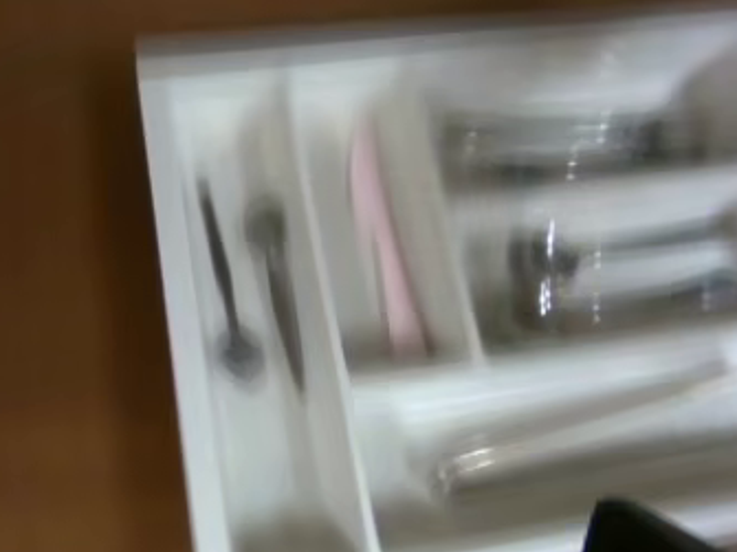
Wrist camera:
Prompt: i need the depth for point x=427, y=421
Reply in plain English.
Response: Around 461mm.

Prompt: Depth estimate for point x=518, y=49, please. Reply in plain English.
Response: Estimated at 507mm.

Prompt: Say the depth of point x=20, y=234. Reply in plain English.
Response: Roughly 435mm from the viewpoint.

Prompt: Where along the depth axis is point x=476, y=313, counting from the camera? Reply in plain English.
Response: I'd estimate 478mm.

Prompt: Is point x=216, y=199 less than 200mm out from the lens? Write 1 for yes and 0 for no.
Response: 0

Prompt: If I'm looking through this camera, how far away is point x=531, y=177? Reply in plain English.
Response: About 528mm.

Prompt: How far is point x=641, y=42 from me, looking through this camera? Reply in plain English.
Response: 534mm.

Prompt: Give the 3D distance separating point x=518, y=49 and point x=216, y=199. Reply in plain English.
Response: 227mm or so.

